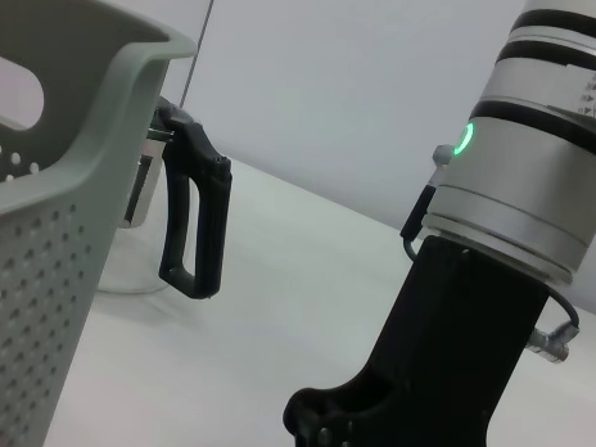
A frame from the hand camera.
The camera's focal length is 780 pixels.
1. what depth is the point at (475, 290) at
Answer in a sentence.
The point at (475, 290) sits 27.8 cm from the camera.
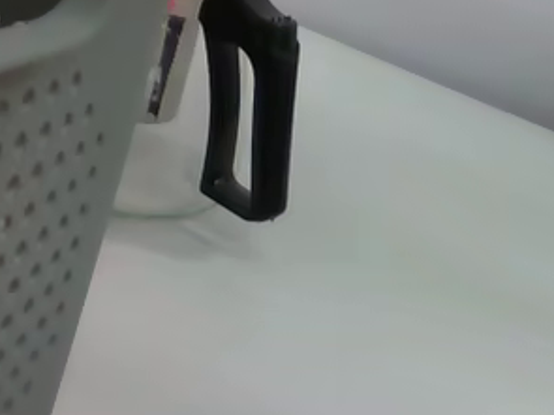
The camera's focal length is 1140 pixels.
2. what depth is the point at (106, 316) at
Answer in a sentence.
The point at (106, 316) sits 45.4 cm from the camera.
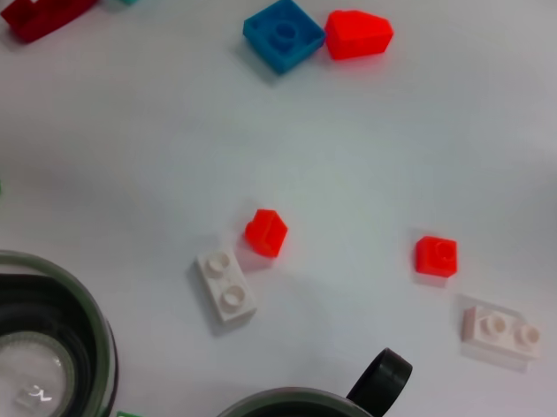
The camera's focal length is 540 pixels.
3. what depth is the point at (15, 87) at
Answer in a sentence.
The point at (15, 87) sits 25.6 cm from the camera.
